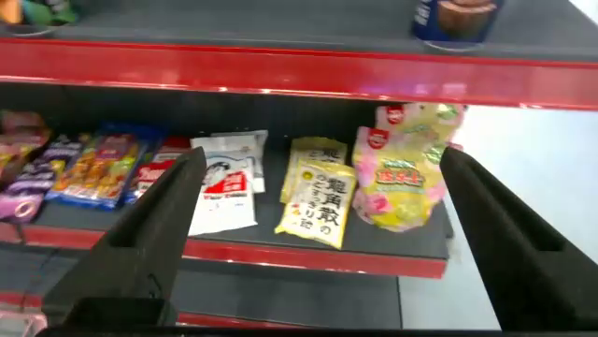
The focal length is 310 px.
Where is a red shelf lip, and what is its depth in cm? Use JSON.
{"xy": [380, 76], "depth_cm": 27.0}
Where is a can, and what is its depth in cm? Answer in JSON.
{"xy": [453, 22], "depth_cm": 24.3}
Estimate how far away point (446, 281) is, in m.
1.033
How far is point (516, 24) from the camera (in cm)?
28.4
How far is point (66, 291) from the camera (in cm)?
6.5
